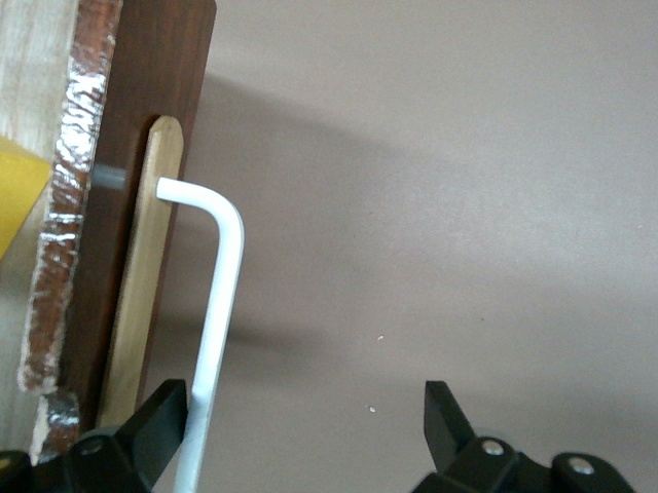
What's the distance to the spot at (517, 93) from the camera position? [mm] 287 millimetres
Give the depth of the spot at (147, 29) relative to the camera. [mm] 124 millimetres
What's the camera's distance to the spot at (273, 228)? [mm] 286 millimetres
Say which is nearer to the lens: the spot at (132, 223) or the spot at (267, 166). the spot at (132, 223)
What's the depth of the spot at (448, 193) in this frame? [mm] 289 millimetres
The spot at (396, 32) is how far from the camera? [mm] 281 millimetres
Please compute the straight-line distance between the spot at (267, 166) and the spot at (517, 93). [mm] 188 millimetres
